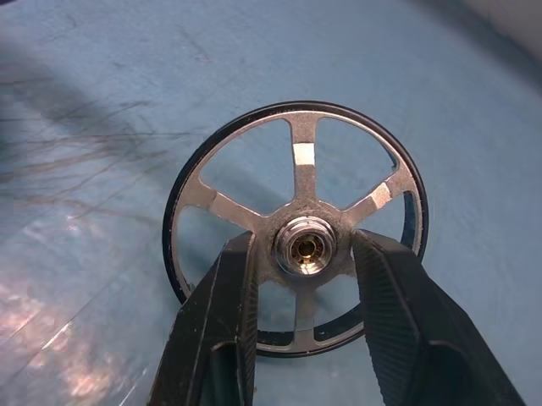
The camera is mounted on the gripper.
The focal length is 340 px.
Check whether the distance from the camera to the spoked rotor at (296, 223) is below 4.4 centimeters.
nope
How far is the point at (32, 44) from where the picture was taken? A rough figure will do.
16 centimeters
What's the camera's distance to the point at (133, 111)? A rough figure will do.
16 centimeters
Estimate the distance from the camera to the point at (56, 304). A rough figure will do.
11 centimeters
